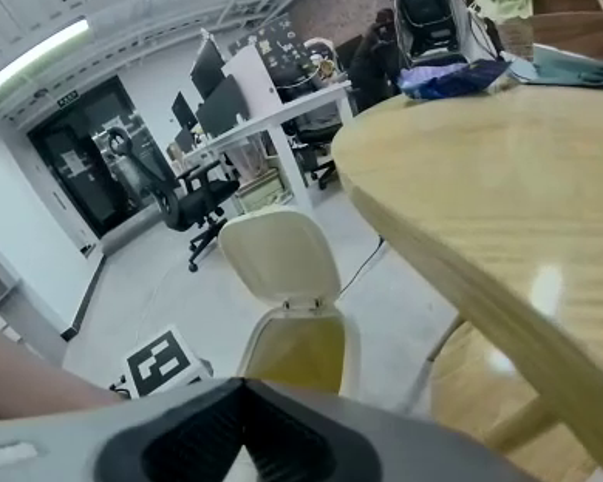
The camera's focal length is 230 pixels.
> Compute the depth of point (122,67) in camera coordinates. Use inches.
107.0in
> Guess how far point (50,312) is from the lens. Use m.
1.178m
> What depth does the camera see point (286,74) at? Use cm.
112.8cm
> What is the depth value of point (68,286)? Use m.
1.600m
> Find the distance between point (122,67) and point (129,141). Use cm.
332.5cm
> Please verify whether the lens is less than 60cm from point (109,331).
no
